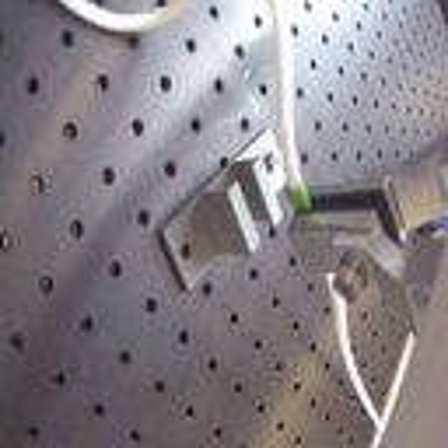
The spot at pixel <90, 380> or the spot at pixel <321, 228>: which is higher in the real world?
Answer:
The spot at pixel <321, 228> is higher.
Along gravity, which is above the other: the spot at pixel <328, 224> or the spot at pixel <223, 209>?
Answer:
It's the spot at pixel <328, 224>.
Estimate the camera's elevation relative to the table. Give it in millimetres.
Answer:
It's 172 mm up.
